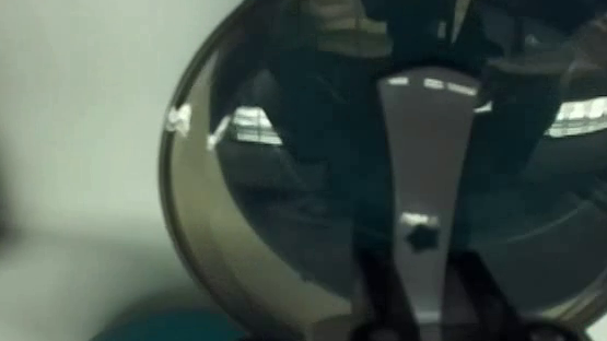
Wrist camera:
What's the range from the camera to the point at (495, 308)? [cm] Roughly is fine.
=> 14 centimeters or so.
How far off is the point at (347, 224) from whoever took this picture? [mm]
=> Its depth is about 176 millimeters.
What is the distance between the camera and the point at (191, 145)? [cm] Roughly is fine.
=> Around 17 centimeters.
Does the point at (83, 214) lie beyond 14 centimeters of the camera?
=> Yep
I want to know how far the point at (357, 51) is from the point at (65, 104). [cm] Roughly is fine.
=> It comes to 11 centimeters.
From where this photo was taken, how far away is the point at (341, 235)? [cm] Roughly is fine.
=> Close to 18 centimeters.
